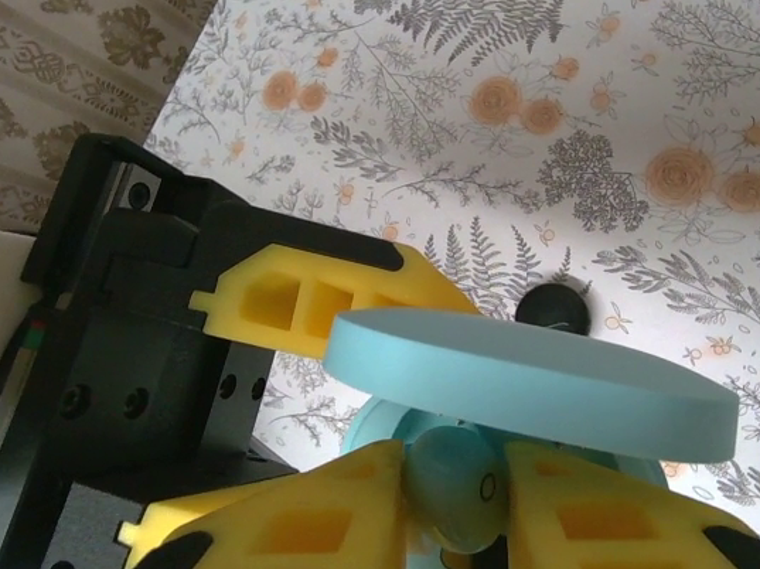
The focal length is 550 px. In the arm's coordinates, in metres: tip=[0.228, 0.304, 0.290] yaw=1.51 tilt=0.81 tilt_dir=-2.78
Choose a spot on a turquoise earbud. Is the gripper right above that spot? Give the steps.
Turquoise earbud: at (452, 484)
Where the gripper would land: (455, 467)
Offset right in the image ≈ 0.004 m
Offset up in the image ≈ -0.001 m
Image right, in the arm's axes = (cos(yaw), sin(yaw)) = (cos(1.51), sin(1.51)) = (0.061, 0.998)
Image up, in the arm's axes = (-sin(yaw), cos(yaw)) = (-0.998, 0.061)
Move = offset right × image right + offset up × image up = 0.004 × (0.061, 0.998) + (-0.001) × (-0.998, 0.061) = (0.001, 0.004) m
Target = tip + move = (0.228, 0.304) + (0.001, 0.004) = (0.229, 0.308) m
Distance to move = √(0.001² + 0.004²) = 0.004 m
Lined up (within 0.02 m)? 0.004 < 0.02, so yes
